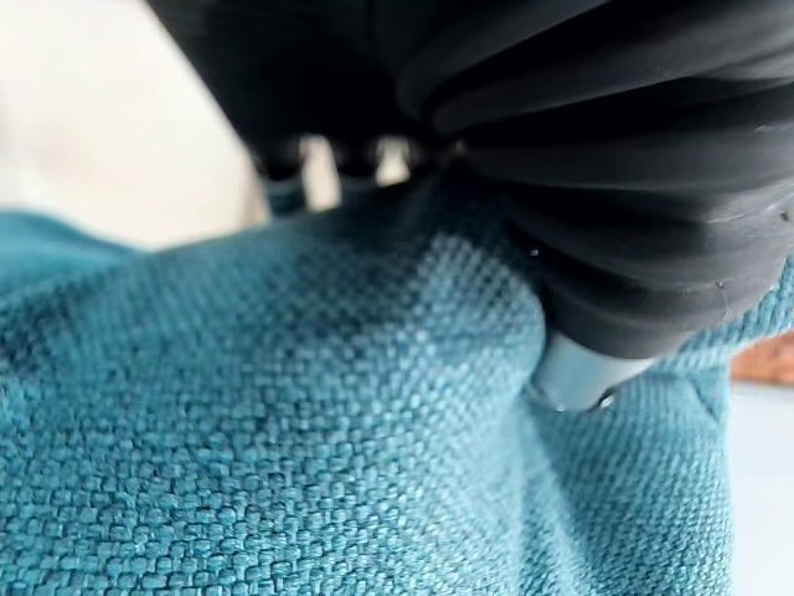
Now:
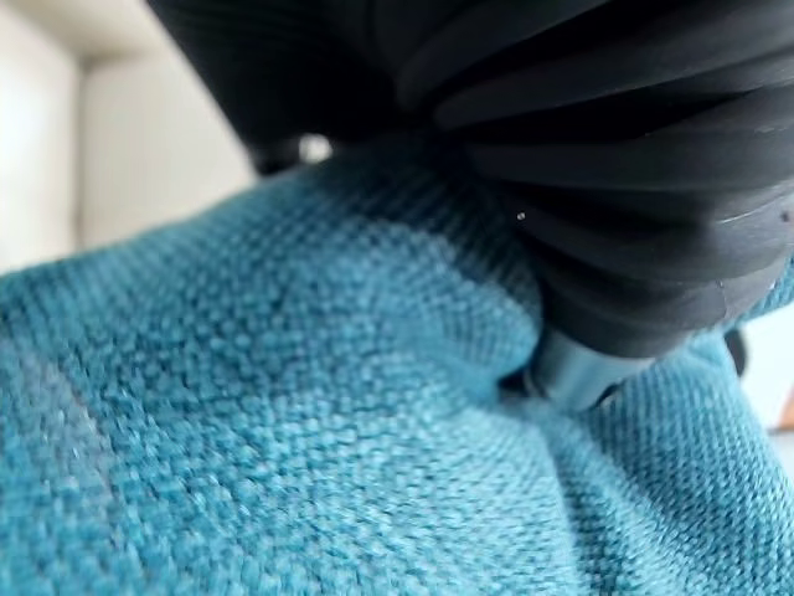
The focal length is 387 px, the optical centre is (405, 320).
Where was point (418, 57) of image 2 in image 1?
on the gripper
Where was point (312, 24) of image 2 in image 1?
on the gripper
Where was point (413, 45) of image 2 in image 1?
on the gripper
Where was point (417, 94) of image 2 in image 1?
on the gripper
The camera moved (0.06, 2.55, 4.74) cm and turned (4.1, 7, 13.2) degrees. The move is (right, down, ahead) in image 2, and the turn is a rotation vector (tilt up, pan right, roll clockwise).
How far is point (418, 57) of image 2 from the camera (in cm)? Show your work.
In image 1: it moves with the camera, so can't triangulate
Depth: about 6.0 cm
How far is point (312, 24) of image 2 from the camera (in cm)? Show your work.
In image 1: it moves with the camera, so can't triangulate
Depth: about 6.7 cm
